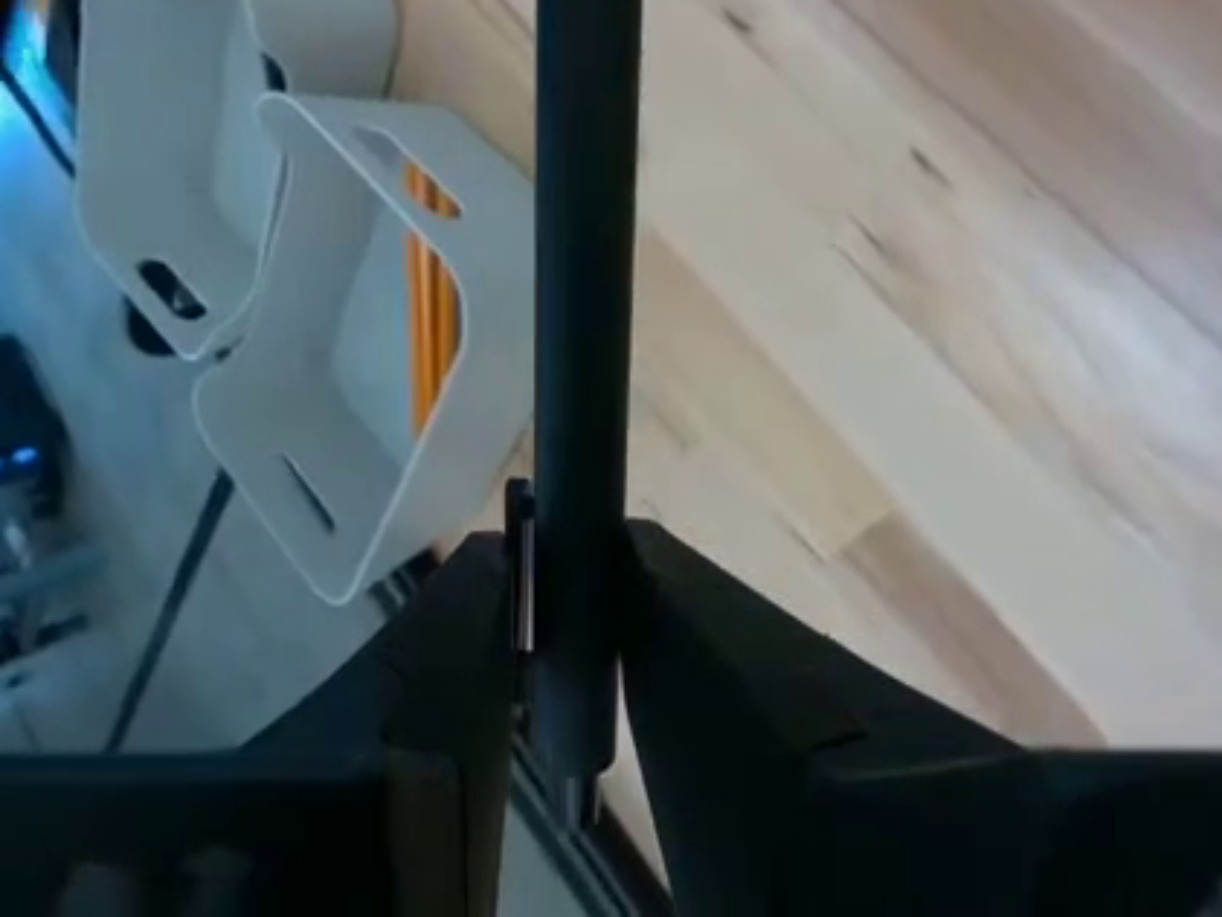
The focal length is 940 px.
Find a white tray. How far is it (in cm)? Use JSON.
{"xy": [358, 491], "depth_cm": 47.4}
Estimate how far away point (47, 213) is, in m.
2.769
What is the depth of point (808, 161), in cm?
29.6
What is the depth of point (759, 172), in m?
0.309
